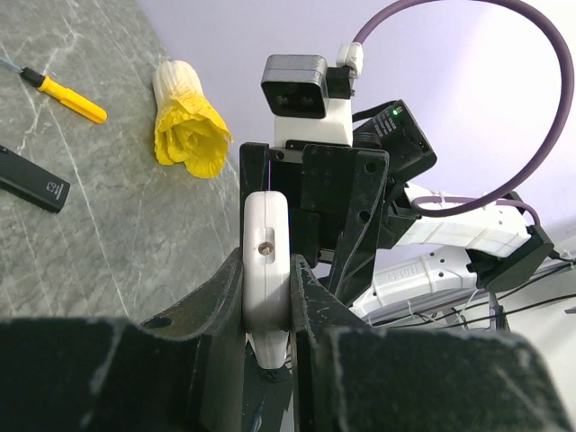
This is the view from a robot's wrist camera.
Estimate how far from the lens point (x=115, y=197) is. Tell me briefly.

Roughly 0.433 m from the viewpoint.

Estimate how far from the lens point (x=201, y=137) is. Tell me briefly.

Roughly 0.577 m from the viewpoint.

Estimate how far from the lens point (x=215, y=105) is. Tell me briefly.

Roughly 0.790 m from the viewpoint.

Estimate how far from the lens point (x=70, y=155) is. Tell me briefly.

Roughly 0.398 m from the viewpoint.

